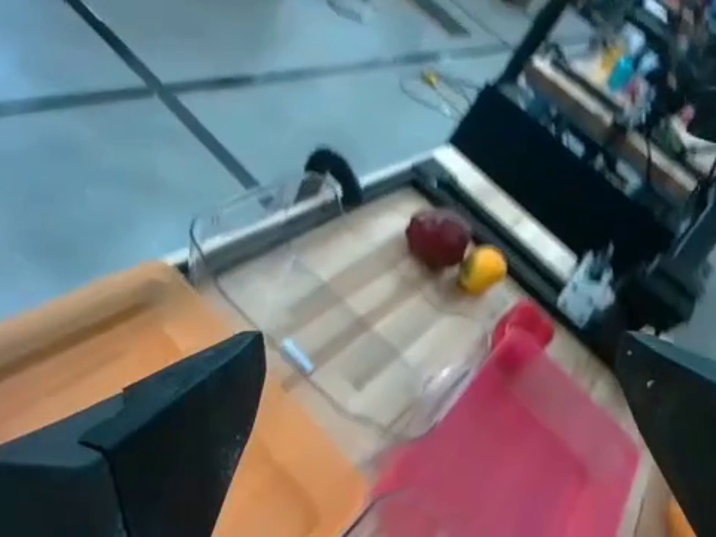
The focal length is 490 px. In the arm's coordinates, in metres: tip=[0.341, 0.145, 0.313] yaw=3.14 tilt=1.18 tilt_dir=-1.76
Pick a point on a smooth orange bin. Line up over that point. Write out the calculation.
Smooth orange bin: pixel (20, 373)
Spot straight below the gripper: below the picture
Gap right in the picture ≈ -0.180 m
Gap up in the picture ≈ 0.133 m
Picture right, in the arm's axes = (cos(yaw), sin(yaw)) = (cos(3.14), sin(3.14)) = (-1.000, 0.002)
Picture up, in the arm's axes = (-sin(yaw), cos(yaw)) = (-0.002, -1.000)
Move = gap right · picture right + gap up · picture up = -0.180 · (-1.000, 0.002) + 0.133 · (-0.002, -1.000) = (0.180, -0.133) m
Target = tip + move = (0.341, 0.145) + (0.180, -0.133) = (0.521, 0.012) m
Length of the move = √(0.180² + (-0.133)²) = 0.224 m
Lined up already (within 0.02 m)? 0.224 ≥ 0.02, so no
